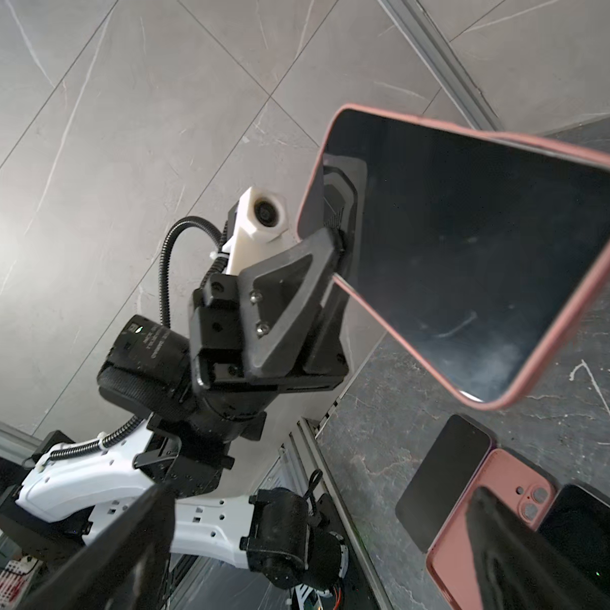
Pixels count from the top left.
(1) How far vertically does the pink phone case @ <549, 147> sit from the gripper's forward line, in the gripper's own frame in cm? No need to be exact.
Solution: up by 8 cm
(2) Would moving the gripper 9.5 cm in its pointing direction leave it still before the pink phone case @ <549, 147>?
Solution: no
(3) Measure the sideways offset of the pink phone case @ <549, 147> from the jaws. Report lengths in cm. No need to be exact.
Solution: right by 6 cm
